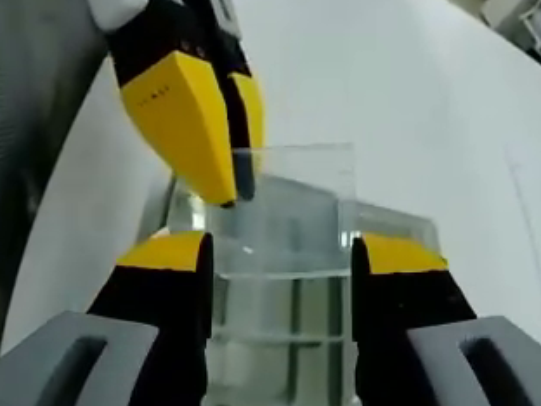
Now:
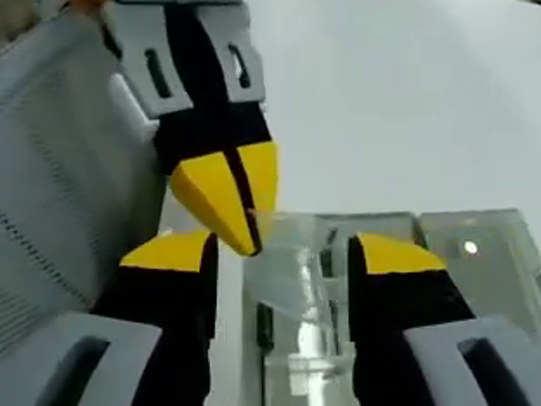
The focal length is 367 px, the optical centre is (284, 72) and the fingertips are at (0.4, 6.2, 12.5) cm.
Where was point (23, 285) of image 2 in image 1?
out of view
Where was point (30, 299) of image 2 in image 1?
out of view
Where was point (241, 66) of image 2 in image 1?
out of view
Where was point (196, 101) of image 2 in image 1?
[186, 3]
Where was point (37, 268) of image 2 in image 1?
out of view
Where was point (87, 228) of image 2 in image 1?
out of view
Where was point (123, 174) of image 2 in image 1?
[49, 73]
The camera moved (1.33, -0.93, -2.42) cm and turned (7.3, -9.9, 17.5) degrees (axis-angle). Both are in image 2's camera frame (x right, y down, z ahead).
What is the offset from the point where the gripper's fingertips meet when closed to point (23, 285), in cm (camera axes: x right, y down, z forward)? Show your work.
Match in image 1: out of view, so can't triangulate
Depth by eye ~ 15.6 cm
Right of the camera ~ -16.2 cm
Down from the camera ~ 13.2 cm
Offset = (right, down, depth) - fingertips = (-16.2, 13.2, 15.6) - (0.4, 6.2, 12.5) = (-16.6, 7.0, 3.1) cm
Is that point where the fingertips would close? no
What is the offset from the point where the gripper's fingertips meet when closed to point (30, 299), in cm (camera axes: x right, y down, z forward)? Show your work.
Match in image 1: out of view, so can't triangulate
Depth by eye ~ 15.5 cm
Right of the camera ~ -15.8 cm
Down from the camera ~ 14.2 cm
Offset = (right, down, depth) - fingertips = (-15.8, 14.2, 15.5) - (0.4, 6.2, 12.5) = (-16.2, 8.0, 3.0) cm
Is that point where the fingertips would close? no
